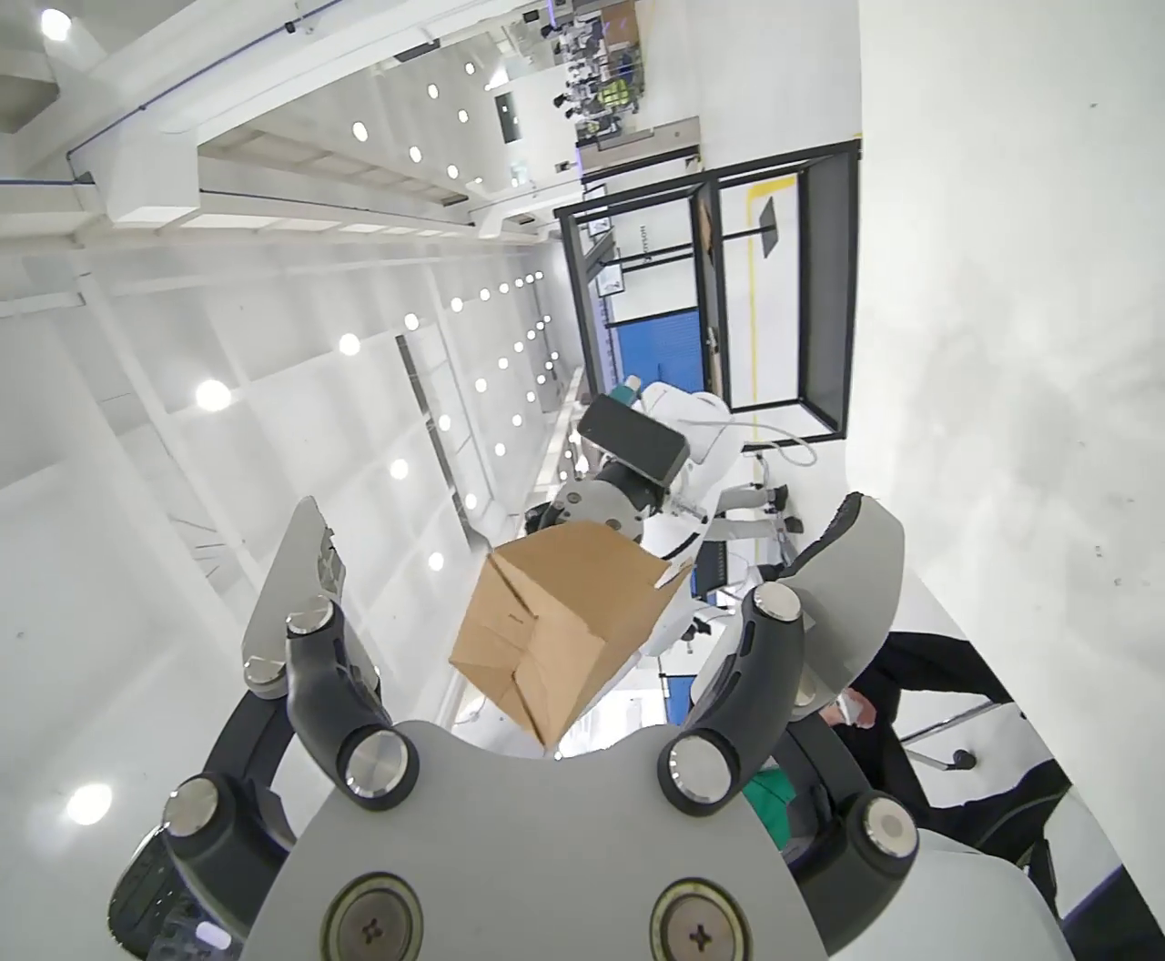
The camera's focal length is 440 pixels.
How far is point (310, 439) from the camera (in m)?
3.601
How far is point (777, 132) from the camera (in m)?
2.086
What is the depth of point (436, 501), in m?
4.726
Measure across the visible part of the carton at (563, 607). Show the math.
Physical span: about 12.8 cm
Endpoints: (487, 696), (625, 536)
Span in the image = sqrt((625 - 487)^2 + (696 - 536)^2) = 211 px
